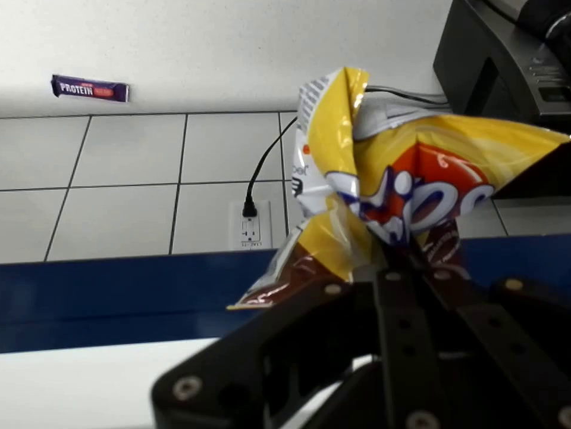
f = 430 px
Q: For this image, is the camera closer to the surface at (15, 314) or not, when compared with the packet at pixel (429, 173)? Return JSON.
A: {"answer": false}
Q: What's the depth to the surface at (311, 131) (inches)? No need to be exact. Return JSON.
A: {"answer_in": 6}
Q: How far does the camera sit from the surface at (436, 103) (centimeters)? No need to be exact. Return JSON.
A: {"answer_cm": 95}
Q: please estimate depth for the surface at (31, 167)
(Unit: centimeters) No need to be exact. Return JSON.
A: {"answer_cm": 89}
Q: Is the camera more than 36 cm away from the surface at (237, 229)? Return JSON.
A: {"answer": true}
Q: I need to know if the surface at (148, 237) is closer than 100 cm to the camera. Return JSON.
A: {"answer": true}
